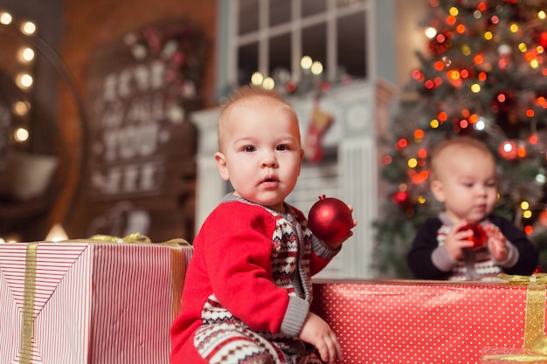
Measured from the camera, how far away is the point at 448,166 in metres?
1.64

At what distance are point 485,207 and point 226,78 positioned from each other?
3060 millimetres

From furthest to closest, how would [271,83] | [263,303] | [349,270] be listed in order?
1. [271,83]
2. [349,270]
3. [263,303]

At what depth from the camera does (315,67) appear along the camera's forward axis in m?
3.79

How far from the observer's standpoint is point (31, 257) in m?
1.08

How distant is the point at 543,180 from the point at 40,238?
4.39 metres

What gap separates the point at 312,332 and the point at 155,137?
405 centimetres

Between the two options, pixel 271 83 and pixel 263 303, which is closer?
pixel 263 303

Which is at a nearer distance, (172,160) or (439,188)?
(439,188)

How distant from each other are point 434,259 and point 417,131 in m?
1.19

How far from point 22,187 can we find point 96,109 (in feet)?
3.82

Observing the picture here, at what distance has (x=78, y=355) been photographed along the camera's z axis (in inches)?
37.4

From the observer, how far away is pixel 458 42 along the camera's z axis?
8.34 ft

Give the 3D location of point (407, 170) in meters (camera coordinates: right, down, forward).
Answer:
(0.67, -0.06, 2.66)

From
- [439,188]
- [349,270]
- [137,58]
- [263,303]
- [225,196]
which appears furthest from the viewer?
[137,58]

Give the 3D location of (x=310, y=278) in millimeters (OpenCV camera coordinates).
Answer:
(76, 198, 1088)

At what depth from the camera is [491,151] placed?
2326 mm

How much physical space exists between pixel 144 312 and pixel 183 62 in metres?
3.76

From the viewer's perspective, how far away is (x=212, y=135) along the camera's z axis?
4059mm

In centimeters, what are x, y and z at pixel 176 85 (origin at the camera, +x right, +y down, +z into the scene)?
(-84, -83, 459)

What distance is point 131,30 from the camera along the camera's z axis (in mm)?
5195

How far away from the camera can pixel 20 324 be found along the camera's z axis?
1095 millimetres

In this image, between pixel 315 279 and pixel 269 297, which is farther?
pixel 315 279
